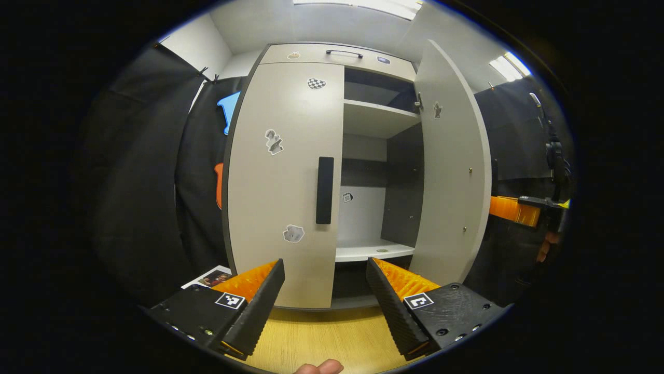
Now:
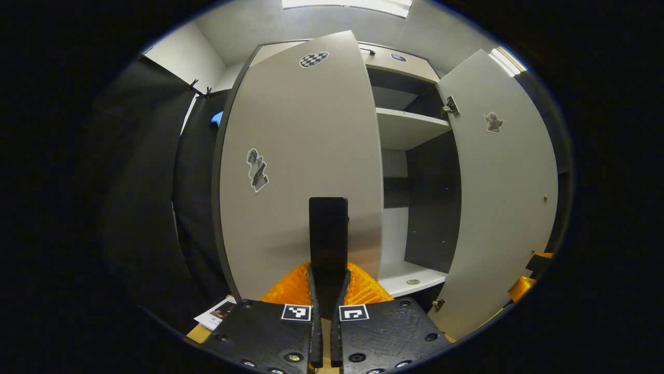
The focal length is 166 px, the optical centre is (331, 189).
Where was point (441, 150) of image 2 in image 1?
[415, 140]
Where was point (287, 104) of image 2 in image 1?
[294, 101]
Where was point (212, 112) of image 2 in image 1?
[218, 97]
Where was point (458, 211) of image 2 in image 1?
[422, 188]
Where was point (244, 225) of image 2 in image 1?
[258, 179]
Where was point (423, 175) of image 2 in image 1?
[397, 160]
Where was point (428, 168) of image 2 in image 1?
[402, 154]
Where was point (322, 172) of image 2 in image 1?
[314, 147]
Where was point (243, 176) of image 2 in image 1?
[260, 146]
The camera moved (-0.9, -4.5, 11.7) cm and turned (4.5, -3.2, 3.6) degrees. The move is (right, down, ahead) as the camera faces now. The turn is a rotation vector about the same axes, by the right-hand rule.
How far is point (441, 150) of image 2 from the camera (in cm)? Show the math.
Match in image 1: (415, 140)
Lens distortion: too large to triangulate
Depth by eye ≈ 36.1 cm
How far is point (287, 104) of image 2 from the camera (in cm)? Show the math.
Match in image 1: (294, 101)
Lens distortion: too large to triangulate
Depth by eye ≈ 21.3 cm
